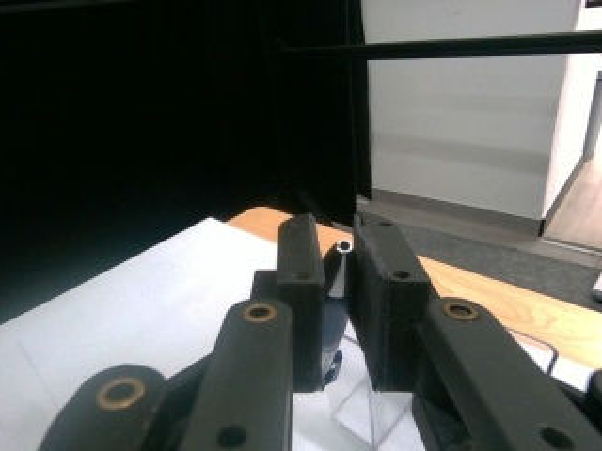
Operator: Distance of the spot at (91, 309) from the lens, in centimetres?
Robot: approximately 48 cm
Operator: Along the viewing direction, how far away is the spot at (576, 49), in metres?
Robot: approximately 0.82 m
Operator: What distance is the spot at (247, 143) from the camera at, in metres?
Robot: approximately 1.55 m
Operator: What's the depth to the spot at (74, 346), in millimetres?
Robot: approximately 423 mm
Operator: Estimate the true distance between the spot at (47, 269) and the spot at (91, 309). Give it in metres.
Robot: approximately 0.77 m
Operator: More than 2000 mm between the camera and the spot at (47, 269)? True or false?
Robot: false
